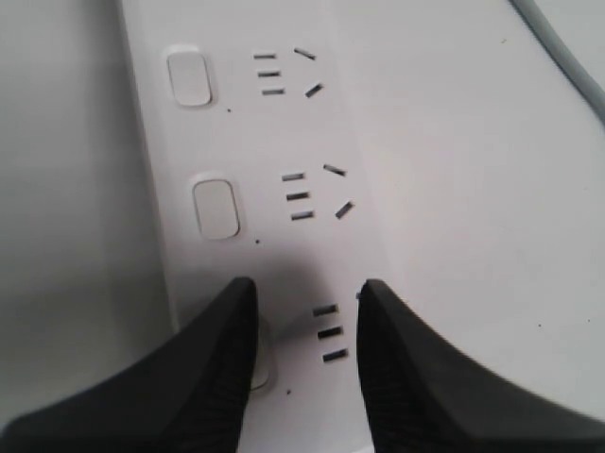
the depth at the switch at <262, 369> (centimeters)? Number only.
12.7
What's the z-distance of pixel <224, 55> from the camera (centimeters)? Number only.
14.6
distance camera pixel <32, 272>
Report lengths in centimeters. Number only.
14.3
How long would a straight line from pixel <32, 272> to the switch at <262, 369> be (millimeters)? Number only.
77
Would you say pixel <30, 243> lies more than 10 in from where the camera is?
No
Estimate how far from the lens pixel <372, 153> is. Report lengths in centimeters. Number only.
18.7
